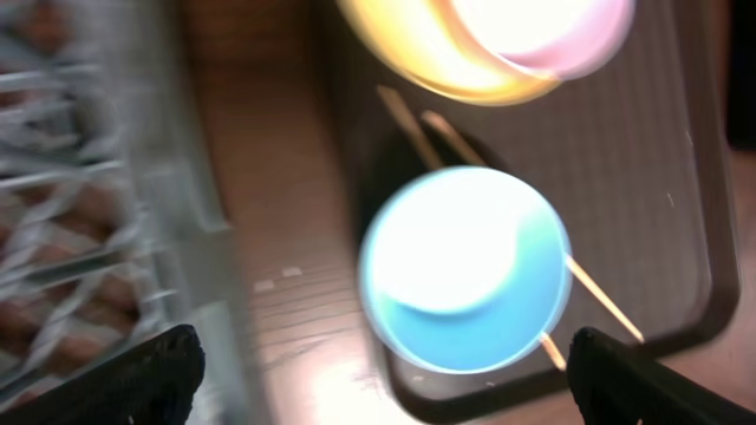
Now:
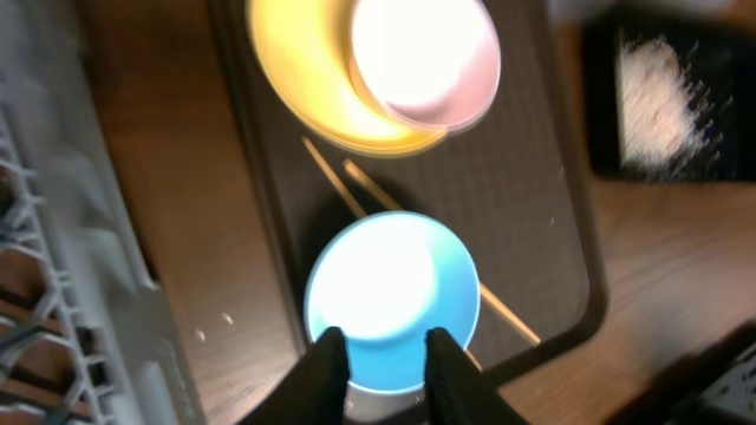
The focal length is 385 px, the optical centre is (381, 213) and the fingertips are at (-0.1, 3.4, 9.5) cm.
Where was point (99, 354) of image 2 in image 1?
[169, 288]
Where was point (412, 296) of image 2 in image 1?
[490, 271]
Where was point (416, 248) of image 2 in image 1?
[497, 213]
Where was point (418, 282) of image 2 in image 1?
[497, 256]
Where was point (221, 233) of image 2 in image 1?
[294, 180]
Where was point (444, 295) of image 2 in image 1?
[525, 272]
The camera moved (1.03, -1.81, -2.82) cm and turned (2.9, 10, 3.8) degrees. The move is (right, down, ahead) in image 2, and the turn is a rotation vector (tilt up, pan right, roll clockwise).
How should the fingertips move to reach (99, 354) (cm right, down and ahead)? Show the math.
Match in image 1: (169, 288)
Lens distortion: small, but the parallax is too slight for a reliable depth
Estimated depth ≈ 22.9 cm
Right of the camera ≈ -17.0 cm
Down from the camera ≈ 8.6 cm
From the fingertips = (right, down, depth) − fingertips = (-17.0, 8.6, 22.9) − (-0.1, 3.4, 9.5) = (-16.9, 5.2, 13.4) cm
Is that point where the fingertips would close? no
